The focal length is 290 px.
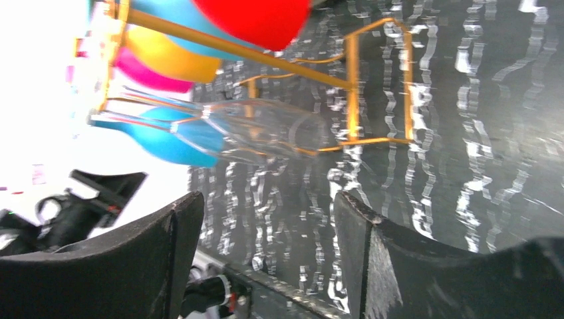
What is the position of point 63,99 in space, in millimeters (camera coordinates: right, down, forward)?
(-549, -158, 715)

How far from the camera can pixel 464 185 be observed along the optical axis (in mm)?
319

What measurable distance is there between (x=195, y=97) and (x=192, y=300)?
56.5cm

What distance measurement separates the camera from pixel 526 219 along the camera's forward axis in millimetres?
277

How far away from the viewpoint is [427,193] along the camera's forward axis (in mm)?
350

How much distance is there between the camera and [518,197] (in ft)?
0.927

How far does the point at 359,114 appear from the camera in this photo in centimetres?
42.9

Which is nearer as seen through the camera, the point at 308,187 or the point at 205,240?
the point at 308,187

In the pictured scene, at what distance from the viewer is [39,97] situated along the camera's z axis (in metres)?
0.686

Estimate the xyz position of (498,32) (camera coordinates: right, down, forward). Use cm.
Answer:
(22.8, -13.7, 30.1)

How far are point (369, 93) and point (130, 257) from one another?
0.401 m

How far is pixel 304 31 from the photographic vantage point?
0.525 m

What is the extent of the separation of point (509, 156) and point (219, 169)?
60.1cm

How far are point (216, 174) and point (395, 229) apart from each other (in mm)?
692

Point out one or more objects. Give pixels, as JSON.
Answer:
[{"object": "blue glass", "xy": [166, 141]}, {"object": "clear glass", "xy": [266, 129]}]

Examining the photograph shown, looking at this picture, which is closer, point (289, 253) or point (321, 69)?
point (321, 69)

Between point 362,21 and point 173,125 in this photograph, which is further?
point 362,21

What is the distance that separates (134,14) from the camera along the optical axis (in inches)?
8.21
